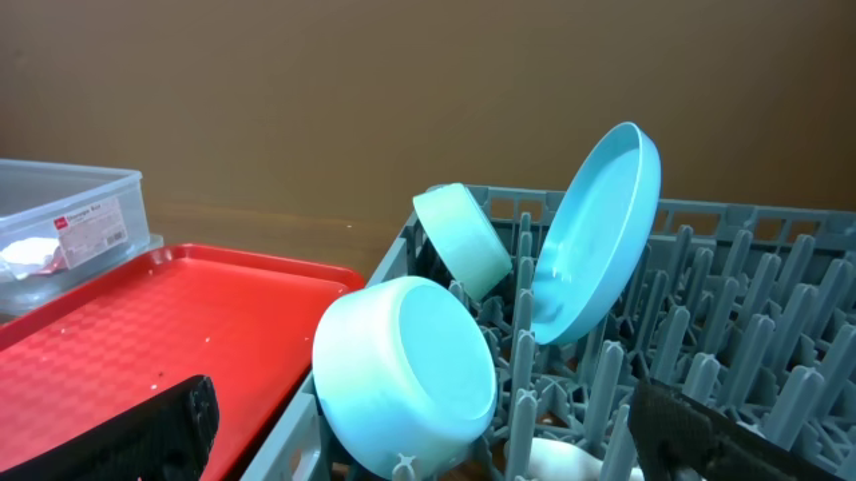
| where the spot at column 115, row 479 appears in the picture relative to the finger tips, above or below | below |
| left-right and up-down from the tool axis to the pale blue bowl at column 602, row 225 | 15 centimeters right and 7 centimeters down |
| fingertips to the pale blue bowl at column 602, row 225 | 32 centimeters |
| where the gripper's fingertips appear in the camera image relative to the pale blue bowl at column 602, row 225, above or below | below |
